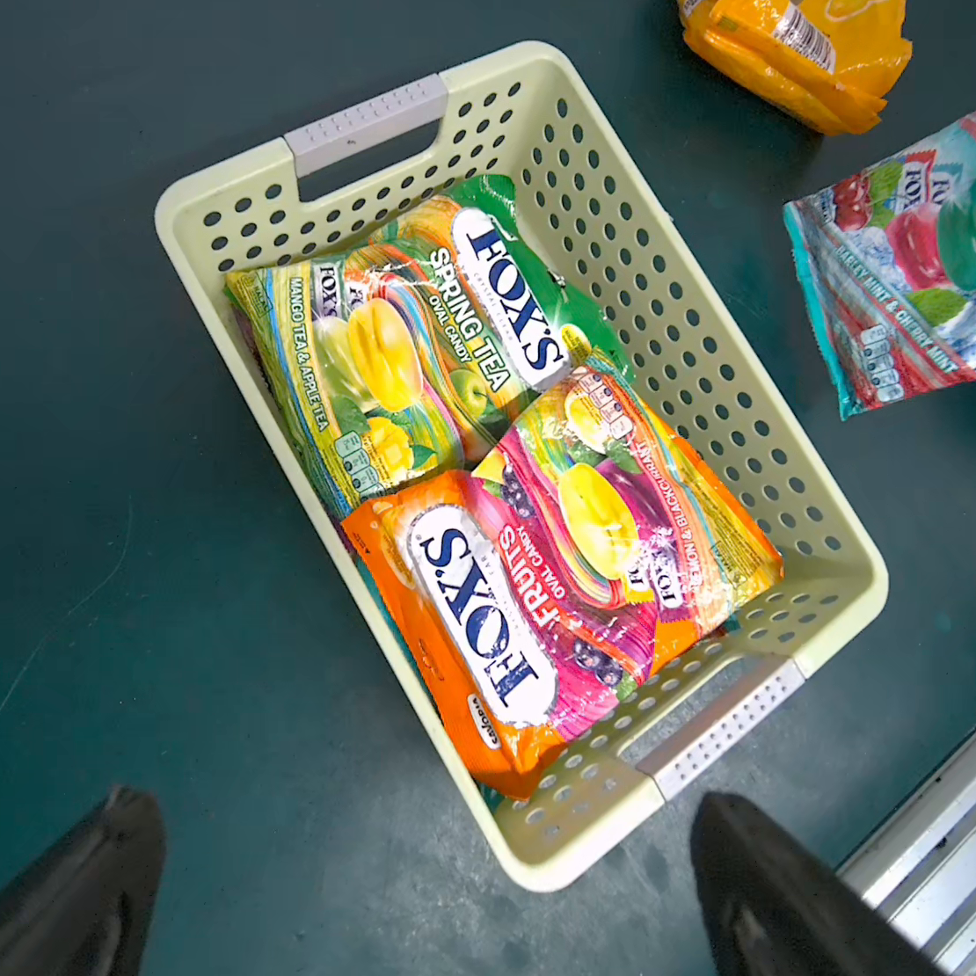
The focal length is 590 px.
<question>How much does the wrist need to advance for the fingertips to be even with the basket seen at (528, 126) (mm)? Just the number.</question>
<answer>300</answer>
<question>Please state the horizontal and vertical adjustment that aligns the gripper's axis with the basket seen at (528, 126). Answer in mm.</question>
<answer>53 right and 109 up</answer>
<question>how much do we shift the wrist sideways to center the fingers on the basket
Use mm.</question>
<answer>53 right</answer>
